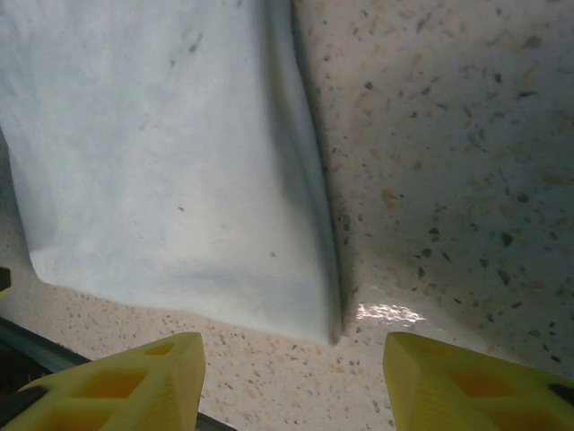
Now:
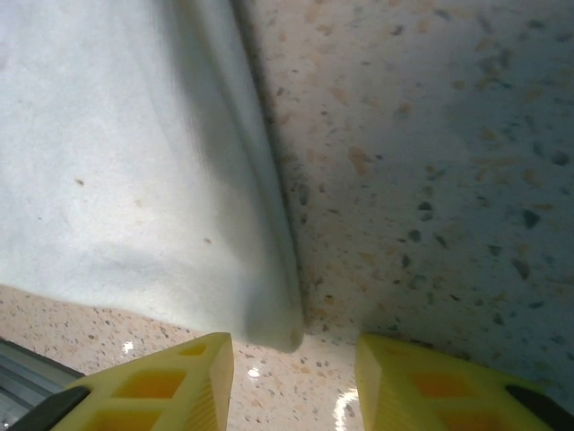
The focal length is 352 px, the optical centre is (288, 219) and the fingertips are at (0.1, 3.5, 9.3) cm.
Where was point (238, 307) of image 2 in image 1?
[291, 310]
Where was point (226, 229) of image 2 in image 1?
[289, 245]
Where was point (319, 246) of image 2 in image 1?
[356, 262]
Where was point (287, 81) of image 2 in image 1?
[339, 143]
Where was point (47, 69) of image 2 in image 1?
[173, 131]
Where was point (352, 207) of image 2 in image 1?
[381, 232]
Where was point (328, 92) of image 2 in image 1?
[367, 152]
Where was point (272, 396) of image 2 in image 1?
[310, 396]
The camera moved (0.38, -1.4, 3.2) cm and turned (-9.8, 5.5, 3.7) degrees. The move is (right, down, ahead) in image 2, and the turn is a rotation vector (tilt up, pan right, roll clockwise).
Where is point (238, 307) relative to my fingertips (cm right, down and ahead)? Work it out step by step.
Match in image 1: (291, 310)
Lens distortion: small
With the camera's turn undone = (291, 310) rotated by (9.8, -5.5, -3.7) degrees = (261, 249)
Disparity in y = 249 - 307 = -58 px
Pixels from centre = 249 - 219 = 30 px
Depth = (focal length * move down - pixels from centre * move ahead) / disparity = (352 * (-1.4) - 30 * 3.2) / (-58) = (-492.8 - 96) / (-58) = -588.8 / (-58) = 10.2 cm
Right of the camera = (x - centre x) * depth / focal length = (238 - 288) * 10.2 / 352 = -1.4 cm
Down from the camera = (y - centre y) * depth / focal length = (307 - 219) * 10.2 / 352 = 2.5 cm
Offset = (right, down, depth) - fingertips = (-1.4, 2.5, 10.2) - (0.1, 3.5, 9.3) = (-1.5, -1.0, 0.9) cm
If I closed now, would that point be between the fingertips? maybe
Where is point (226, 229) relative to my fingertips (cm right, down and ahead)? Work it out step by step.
Match in image 1: (289, 245)
Lens distortion: small
With the camera's turn undone = (289, 245) rotated by (9.8, -5.5, -3.7) degrees = (255, 186)
Disparity in y = 186 - 229 = -43 px
Pixels from centre = 186 - 219 = -33 px
Depth = (focal length * move down - pixels from centre * move ahead) / disparity = (352 * (-1.4) - (-33) * 3.2) / (-43) = (-492.8 - (-105.6)) / (-43) = -387.2 / (-43) = 9.0 cm
Right of the camera = (x - centre x) * depth / focal length = (226 - 288) * 9.0 / 352 = -1.6 cm
Down from the camera = (y - centre y) * depth / focal length = (229 - 219) * 9.0 / 352 = 0.3 cm
Offset = (right, down, depth) - fingertips = (-1.6, 0.3, 9.0) - (0.1, 3.5, 9.3) = (-1.7, -3.2, -0.3) cm
If I closed now, would that point be between the fingertips? no
